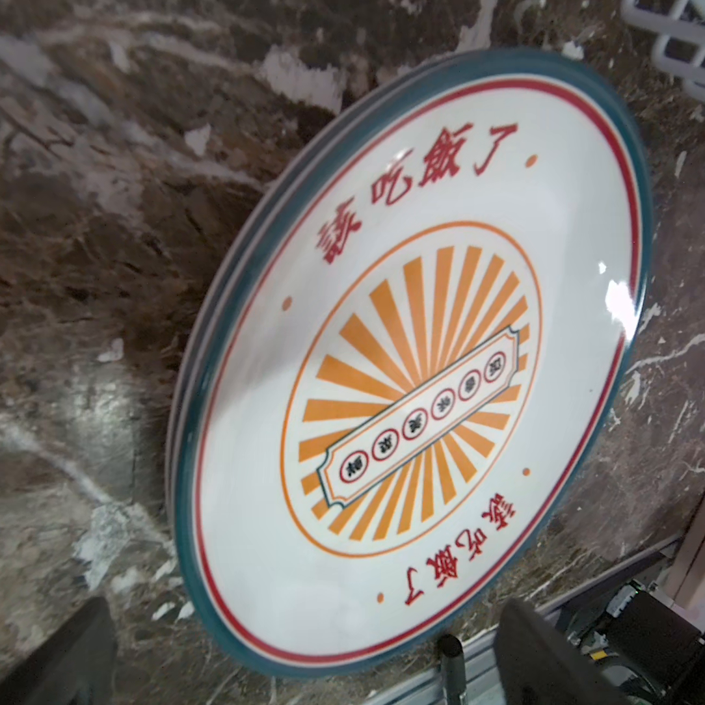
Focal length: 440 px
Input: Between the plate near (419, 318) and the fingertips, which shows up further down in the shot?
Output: In the shot, the fingertips appear further down.
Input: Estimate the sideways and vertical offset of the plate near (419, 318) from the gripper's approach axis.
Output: The sideways and vertical offset from the gripper's axis to the plate near (419, 318) is 4.1 cm to the right and 3.8 cm up.
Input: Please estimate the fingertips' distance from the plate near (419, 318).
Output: The plate near (419, 318) lies roughly 9.3 cm from the fingertips.
